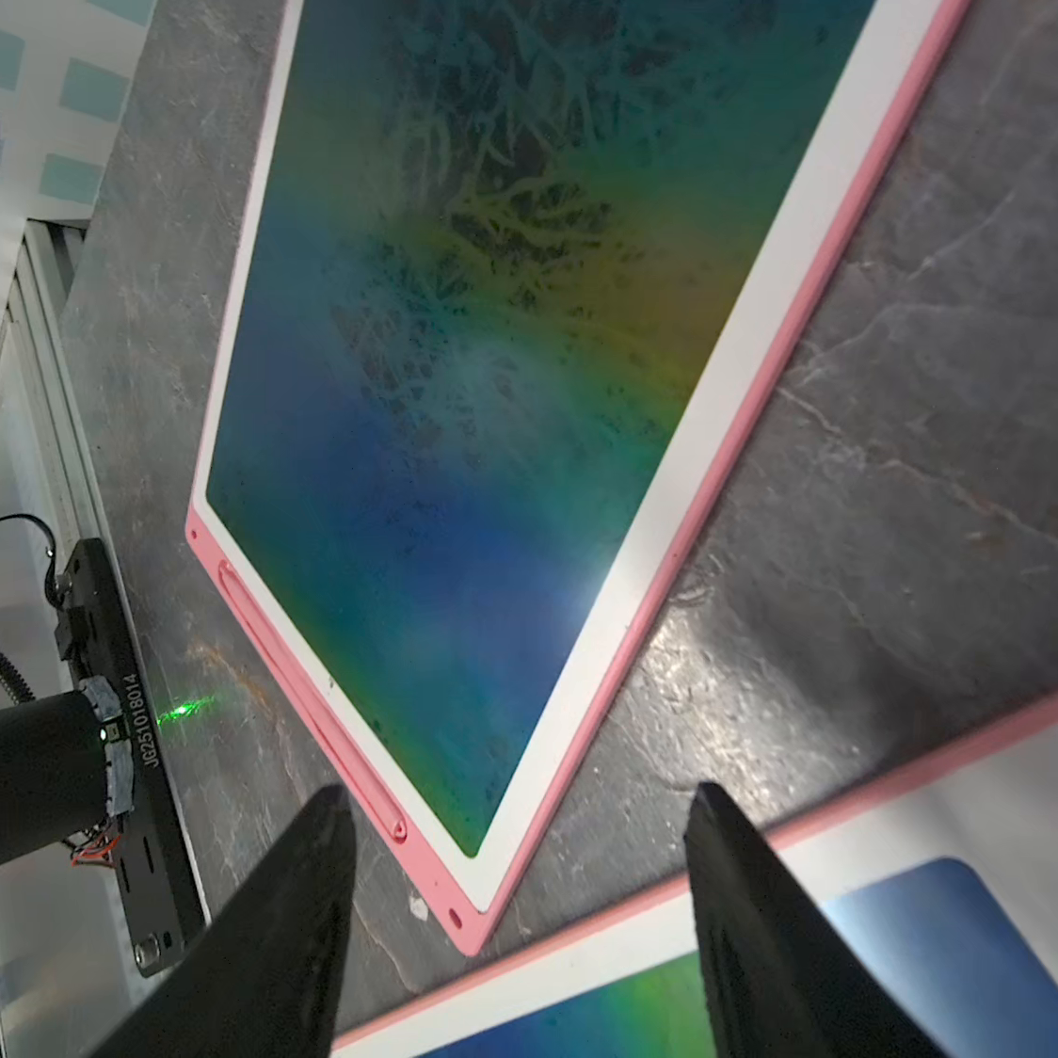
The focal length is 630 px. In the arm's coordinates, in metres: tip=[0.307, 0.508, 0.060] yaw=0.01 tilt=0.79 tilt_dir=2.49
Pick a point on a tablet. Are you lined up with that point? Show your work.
Tablet: pixel (579, 130)
Going straight down, the gripper lands at: (663, 739)
Error right in the image ≈ -0.018 m
Error up in the image ≈ 0.120 m
Image right, in the arm's axes = (cos(yaw), sin(yaw)) = (cos(0.01), sin(0.01)) = (1.000, 0.010)
Image up, in the arm's axes = (-sin(yaw), cos(yaw)) = (-0.010, 1.000)
Move = error right * image right + error up * image up = -0.018 * (1.000, 0.010) + 0.120 * (-0.010, 1.000) = (-0.019, 0.120) m
Goal = tip + move = (0.307, 0.508) + (-0.019, 0.120) = (0.288, 0.628) m
Length of the move = sqrt((-0.019)^2 + 0.120^2) = 0.121 m
Lined up (within 0.02 m)? 0.121 >= 0.02, so no
